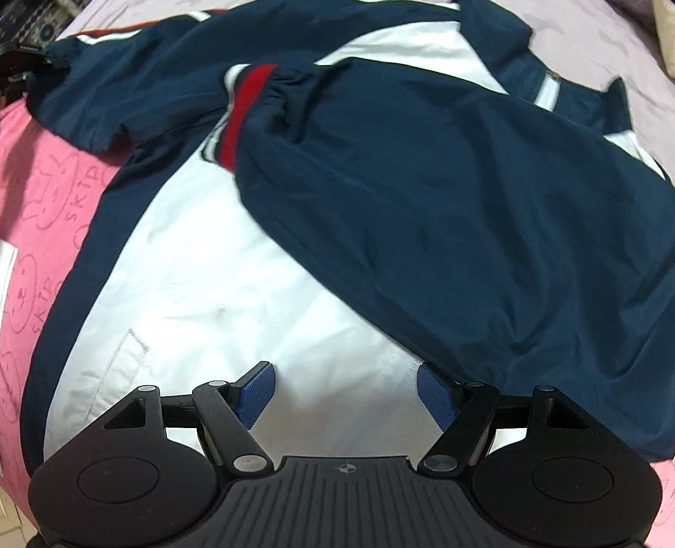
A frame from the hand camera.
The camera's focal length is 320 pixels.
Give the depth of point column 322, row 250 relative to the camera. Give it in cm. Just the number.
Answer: 15.2
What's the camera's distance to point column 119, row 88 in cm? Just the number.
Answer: 22.4
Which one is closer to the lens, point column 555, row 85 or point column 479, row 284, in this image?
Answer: point column 479, row 284
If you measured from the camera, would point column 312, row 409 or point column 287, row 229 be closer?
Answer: point column 312, row 409
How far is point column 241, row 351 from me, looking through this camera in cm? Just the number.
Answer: 14.6
